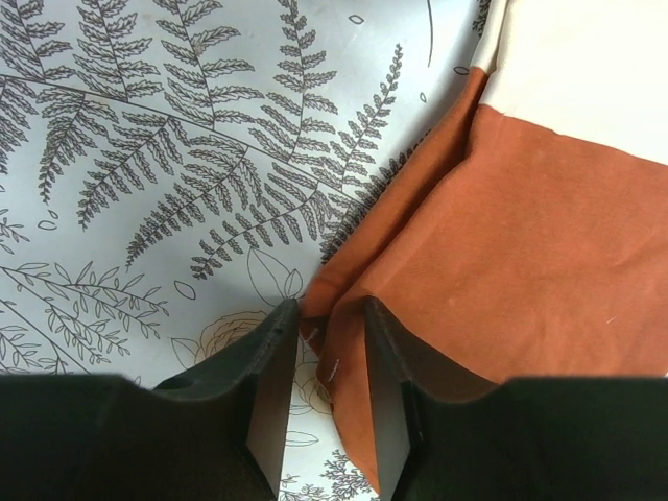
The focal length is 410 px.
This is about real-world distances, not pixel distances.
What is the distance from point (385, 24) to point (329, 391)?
0.134m

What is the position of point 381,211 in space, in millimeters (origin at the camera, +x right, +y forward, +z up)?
(16, 137, 15)

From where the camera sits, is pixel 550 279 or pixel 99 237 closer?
pixel 99 237

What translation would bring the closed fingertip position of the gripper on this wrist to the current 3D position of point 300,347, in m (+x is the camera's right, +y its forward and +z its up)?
(-0.012, 0.011, -0.017)

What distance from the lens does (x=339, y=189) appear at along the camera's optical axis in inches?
5.46

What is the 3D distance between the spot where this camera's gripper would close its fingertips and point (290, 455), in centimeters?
8.0

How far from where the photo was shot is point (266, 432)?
84mm

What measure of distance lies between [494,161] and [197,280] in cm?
10.8

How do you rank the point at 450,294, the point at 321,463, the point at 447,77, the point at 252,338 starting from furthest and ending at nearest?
the point at 321,463 → the point at 450,294 → the point at 447,77 → the point at 252,338

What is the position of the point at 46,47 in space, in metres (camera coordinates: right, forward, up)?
(-0.078, 0.110, 0.056)

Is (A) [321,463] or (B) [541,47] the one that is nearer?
(B) [541,47]

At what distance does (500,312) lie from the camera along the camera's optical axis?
160 mm

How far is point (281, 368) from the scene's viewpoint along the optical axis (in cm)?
10.5

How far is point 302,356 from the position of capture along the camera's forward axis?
16.2 cm

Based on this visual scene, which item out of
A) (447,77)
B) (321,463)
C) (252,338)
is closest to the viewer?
(252,338)

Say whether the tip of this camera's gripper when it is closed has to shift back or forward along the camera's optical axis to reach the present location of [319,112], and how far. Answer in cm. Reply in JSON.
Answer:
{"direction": "back", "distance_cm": 2.1}

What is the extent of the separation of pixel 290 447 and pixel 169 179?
0.409 ft

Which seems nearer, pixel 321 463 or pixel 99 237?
pixel 99 237

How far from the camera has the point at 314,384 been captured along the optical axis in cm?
16.9

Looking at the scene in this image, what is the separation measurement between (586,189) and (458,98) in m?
0.061

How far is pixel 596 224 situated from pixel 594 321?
0.047 m

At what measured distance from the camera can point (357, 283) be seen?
144mm

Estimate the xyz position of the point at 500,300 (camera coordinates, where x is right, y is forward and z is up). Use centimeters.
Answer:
(6.4, 15.8, -1.7)

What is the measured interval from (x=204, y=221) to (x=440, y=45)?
94 millimetres

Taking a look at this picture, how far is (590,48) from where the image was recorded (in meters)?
0.125

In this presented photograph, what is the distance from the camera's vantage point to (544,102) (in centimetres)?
12.9

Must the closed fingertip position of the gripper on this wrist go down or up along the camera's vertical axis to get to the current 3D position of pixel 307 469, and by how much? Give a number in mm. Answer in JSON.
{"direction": "down", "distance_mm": 79}
